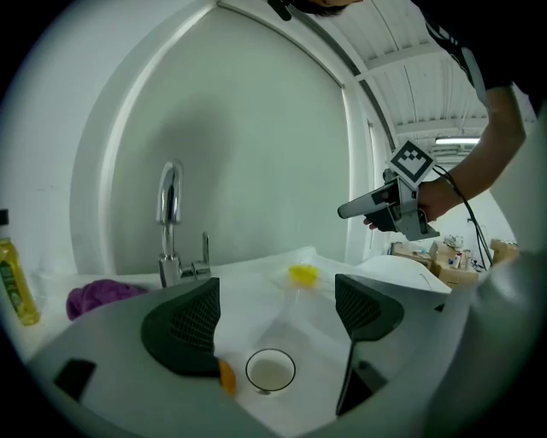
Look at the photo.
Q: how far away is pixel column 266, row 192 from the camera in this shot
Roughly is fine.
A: 55 cm
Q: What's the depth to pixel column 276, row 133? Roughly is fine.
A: 56 cm
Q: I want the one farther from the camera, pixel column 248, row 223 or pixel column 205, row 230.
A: Pixel column 248, row 223
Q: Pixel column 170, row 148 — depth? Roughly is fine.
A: 32 cm
